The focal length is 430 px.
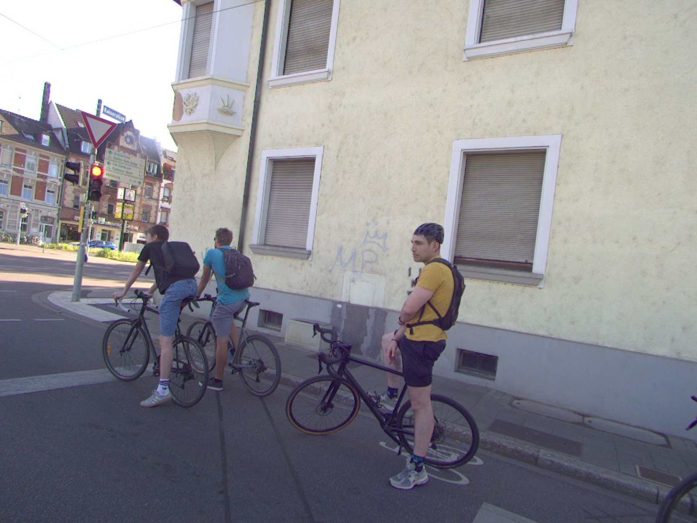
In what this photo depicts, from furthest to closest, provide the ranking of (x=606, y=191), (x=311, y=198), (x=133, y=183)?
(x=133, y=183), (x=311, y=198), (x=606, y=191)

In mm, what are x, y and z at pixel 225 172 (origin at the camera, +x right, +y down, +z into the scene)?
(-2706, -1874, 9404)

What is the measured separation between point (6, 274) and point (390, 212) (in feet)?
44.1

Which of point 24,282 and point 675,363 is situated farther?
point 24,282

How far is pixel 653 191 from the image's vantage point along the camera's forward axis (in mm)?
5625

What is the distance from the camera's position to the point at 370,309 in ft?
24.1

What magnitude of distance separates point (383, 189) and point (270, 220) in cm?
265

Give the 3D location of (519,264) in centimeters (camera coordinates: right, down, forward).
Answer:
(255, 5, 651)

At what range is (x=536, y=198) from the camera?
6.43 meters

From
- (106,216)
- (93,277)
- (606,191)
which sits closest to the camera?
(606,191)

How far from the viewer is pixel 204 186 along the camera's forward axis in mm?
9724

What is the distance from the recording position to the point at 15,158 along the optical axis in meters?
49.2

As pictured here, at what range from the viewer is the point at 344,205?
309 inches

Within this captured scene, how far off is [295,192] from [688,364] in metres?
6.67

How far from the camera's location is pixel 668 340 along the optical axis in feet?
17.7

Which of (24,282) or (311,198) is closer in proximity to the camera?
(311,198)

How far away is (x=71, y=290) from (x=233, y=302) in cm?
969

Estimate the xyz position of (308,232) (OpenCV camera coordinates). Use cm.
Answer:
(-79, -55, 832)

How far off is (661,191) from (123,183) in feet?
35.7

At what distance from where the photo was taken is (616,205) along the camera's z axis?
579cm

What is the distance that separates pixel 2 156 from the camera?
4816 centimetres

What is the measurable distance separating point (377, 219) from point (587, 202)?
315 centimetres

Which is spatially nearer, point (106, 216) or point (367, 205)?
point (367, 205)
